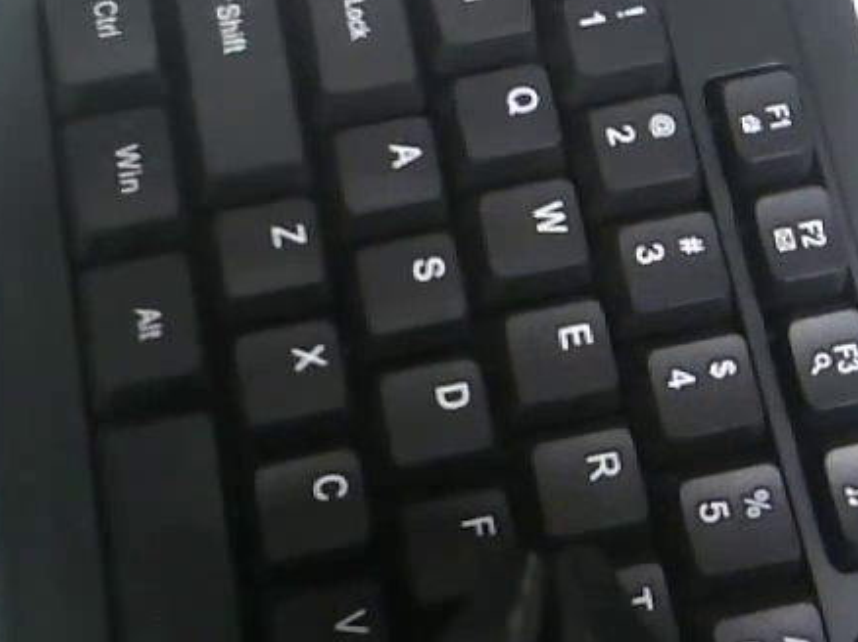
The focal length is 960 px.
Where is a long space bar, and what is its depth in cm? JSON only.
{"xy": [173, 580], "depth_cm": 13.2}
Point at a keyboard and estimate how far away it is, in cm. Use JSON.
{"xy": [386, 280], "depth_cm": 14.0}
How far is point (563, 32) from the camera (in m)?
0.149
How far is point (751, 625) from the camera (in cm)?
13.0
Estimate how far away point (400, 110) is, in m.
0.147
